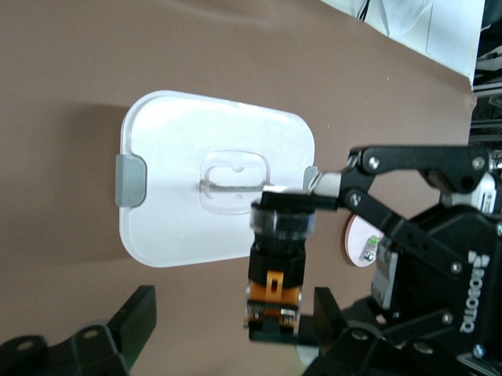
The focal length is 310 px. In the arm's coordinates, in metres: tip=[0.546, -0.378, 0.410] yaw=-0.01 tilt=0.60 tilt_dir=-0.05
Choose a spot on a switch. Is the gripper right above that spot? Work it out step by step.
Switch: pixel (274, 286)
Where the gripper would land: (234, 306)
Gap right in the picture ≈ 0.010 m
Gap up in the picture ≈ 0.016 m
Picture right, in the arm's axes = (cos(yaw), sin(yaw)) = (cos(-0.01), sin(-0.01)) = (1.000, -0.010)
Picture up, in the arm's axes = (-sin(yaw), cos(yaw)) = (0.010, 1.000)
Move = gap right × picture right + gap up × picture up = 0.010 × (1.000, -0.010) + 0.016 × (0.010, 1.000) = (0.010, 0.016) m
Goal = tip + move = (0.546, -0.378) + (0.010, 0.016) = (0.556, -0.362) m
Length of the move = √(0.010² + 0.016²) = 0.019 m
Lined up (within 0.02 m)? 0.019 < 0.02, so yes
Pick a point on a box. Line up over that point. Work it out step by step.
Box: pixel (172, 204)
Where the gripper would land: (234, 306)
Gap right in the picture ≈ 0.060 m, after correcting for the viewing angle (in raw pixels, the point is left of the landing spot)
Gap up in the picture ≈ 0.019 m
Picture right, in the arm's axes = (cos(yaw), sin(yaw)) = (cos(-0.01), sin(-0.01)) = (1.000, -0.010)
Picture up, in the arm's axes = (-sin(yaw), cos(yaw)) = (0.010, 1.000)
Move = gap right × picture right + gap up × picture up = 0.060 × (1.000, -0.010) + 0.019 × (0.010, 1.000) = (0.060, 0.018) m
Goal = tip + move = (0.546, -0.378) + (0.060, 0.018) = (0.606, -0.360) m
Length of the move = √(0.060² + 0.018²) = 0.063 m
Lined up already (within 0.02 m)? 0.063 ≥ 0.02, so no
